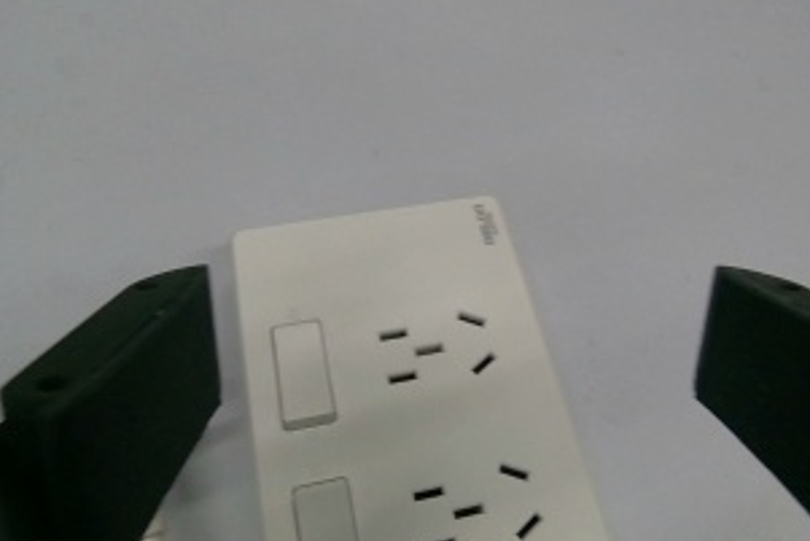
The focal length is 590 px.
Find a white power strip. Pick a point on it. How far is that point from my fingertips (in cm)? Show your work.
Where the fingertips would meet: at (472, 301), depth ≈ 11.2 cm
White power strip: at (429, 507), depth ≈ 14.7 cm
Ahead = object depth - fingertip depth = 14.7 - 11.2 = 3.5 cm
Right of the fingertips ≈ -0.8 cm
Down from the fingertips ≈ 5.2 cm
Distance = sqrt(ahead^2 + right^2 + down^2) = sqrt(3.5^2 + (-0.8)^2 + 5.2^2) = 6.3 cm
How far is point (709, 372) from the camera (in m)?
0.102
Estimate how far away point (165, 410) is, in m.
0.082
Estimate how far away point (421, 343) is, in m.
0.165
